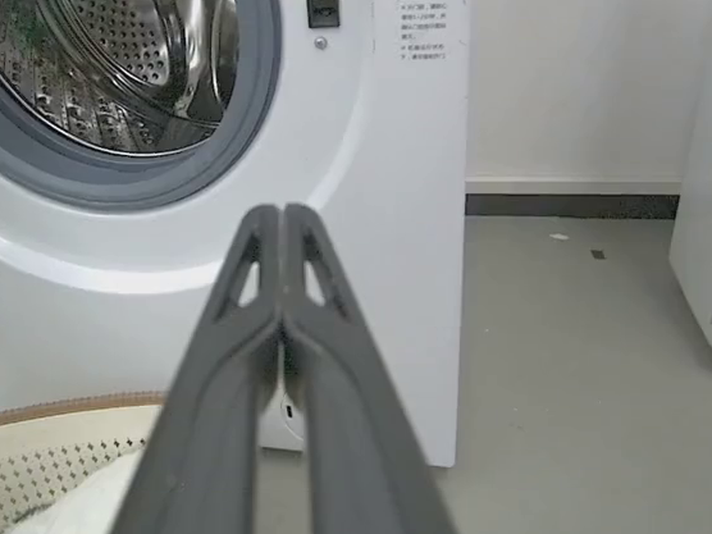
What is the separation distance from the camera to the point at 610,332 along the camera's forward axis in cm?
86.8

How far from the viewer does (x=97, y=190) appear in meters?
0.542

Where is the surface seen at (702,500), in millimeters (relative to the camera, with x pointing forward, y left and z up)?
(678, -331, -222)

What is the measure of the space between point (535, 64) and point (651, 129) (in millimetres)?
197

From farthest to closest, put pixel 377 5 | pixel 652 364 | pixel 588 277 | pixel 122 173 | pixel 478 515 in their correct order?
1. pixel 588 277
2. pixel 652 364
3. pixel 478 515
4. pixel 122 173
5. pixel 377 5

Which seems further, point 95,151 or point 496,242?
point 496,242

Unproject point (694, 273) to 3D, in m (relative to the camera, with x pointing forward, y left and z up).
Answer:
(0.850, -0.420, -0.004)

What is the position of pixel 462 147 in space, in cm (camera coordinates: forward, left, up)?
(45.9, -7.6, 8.6)

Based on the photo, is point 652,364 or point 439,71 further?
point 652,364

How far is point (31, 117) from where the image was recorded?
1.922 ft

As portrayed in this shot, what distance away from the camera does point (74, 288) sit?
23.10 inches

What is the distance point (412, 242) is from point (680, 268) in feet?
1.763

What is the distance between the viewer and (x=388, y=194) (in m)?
0.487

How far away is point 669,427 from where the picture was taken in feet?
2.460

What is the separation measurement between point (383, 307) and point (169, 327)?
0.209 metres

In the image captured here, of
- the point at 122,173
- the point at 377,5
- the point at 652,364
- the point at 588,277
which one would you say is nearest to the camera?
the point at 377,5

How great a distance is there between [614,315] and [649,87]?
1.078 feet

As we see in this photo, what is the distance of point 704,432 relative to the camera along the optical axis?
2.428 ft

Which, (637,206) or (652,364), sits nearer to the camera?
(652,364)

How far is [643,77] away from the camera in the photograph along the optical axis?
91.9 centimetres

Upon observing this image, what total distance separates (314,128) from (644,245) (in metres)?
0.711

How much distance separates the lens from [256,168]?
508mm

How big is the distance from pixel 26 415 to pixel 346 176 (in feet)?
1.252
